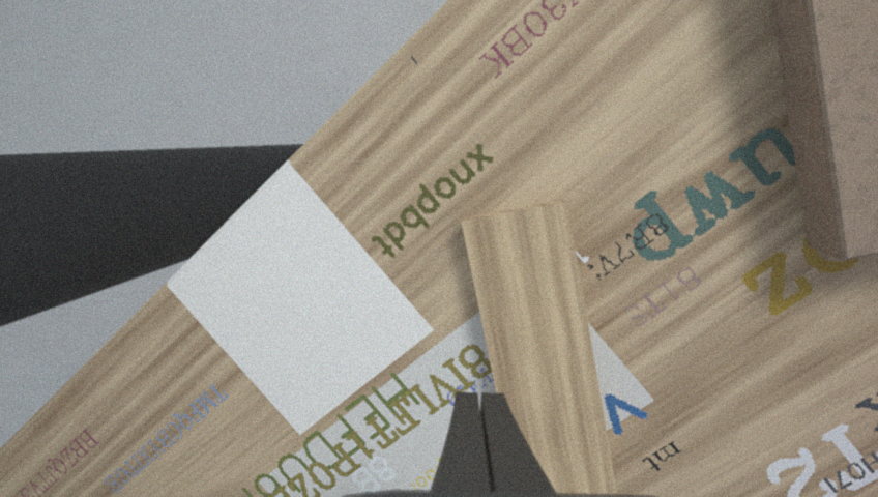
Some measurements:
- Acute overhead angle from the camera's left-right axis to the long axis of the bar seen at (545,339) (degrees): 78°
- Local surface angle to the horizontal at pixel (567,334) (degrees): 0°
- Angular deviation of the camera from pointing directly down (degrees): 16°
